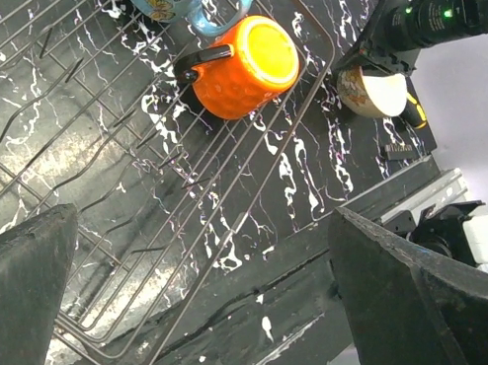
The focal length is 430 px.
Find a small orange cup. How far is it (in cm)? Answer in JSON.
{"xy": [242, 71], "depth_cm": 41.2}
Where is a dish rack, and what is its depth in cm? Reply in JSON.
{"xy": [28, 114], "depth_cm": 39.6}
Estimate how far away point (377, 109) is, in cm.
59.5
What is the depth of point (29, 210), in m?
0.378
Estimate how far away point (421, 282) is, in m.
0.086
